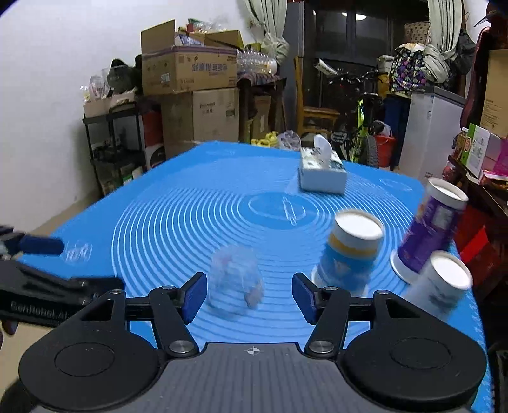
I'd like to know the width of the tissue box. Report lengths in centimetres.
9.0
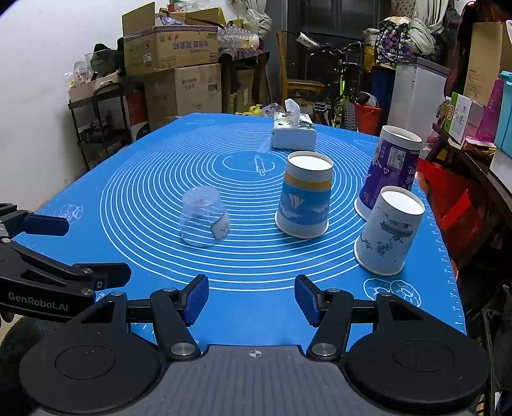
I'd like to know the width of the blue sailboat cup at column 304, row 195. Report lengths in centimetres.
5.7
